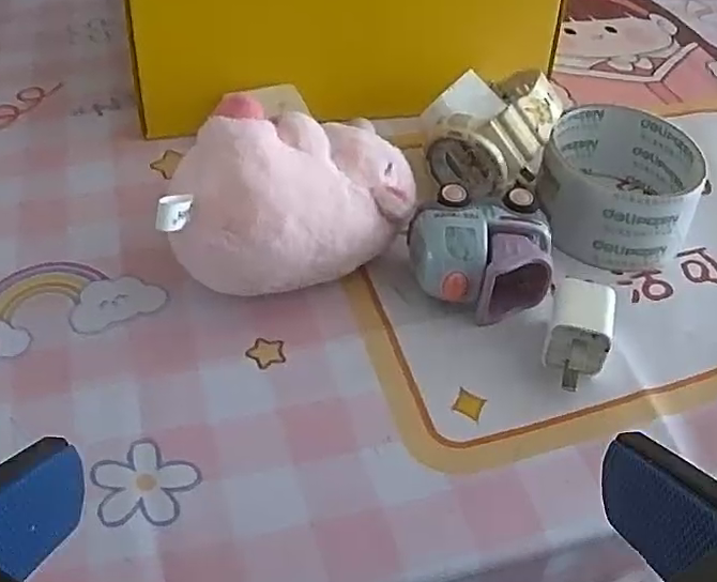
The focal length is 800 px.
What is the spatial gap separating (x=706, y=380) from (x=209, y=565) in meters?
0.21

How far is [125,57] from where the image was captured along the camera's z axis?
1.621ft

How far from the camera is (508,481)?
28.3 cm

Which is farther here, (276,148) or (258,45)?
(258,45)

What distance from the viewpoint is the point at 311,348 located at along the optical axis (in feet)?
1.07

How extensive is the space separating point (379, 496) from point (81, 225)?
201 millimetres

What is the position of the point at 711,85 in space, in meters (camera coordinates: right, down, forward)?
(0.246, -0.141, 0.505)

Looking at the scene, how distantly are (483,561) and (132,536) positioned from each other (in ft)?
0.39

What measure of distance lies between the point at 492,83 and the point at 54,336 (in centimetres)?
25.9

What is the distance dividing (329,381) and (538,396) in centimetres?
8.3

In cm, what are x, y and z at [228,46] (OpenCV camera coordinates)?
(-6.7, -12.5, 39.2)

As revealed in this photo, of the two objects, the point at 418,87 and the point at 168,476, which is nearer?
the point at 168,476

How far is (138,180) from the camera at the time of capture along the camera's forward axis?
0.40 meters

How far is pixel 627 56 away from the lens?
528mm

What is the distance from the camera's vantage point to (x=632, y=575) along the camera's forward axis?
291mm

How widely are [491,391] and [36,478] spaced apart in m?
0.22

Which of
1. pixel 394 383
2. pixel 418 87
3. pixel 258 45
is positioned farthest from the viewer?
pixel 418 87

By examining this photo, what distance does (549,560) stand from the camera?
26.8 cm

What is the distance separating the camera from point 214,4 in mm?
373

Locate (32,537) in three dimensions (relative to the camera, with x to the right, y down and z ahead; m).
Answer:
(-0.051, 0.040, 0.115)

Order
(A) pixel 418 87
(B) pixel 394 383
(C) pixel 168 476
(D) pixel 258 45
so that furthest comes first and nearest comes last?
(A) pixel 418 87 → (D) pixel 258 45 → (B) pixel 394 383 → (C) pixel 168 476

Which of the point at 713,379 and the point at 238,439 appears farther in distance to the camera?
the point at 713,379

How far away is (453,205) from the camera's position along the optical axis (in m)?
0.33
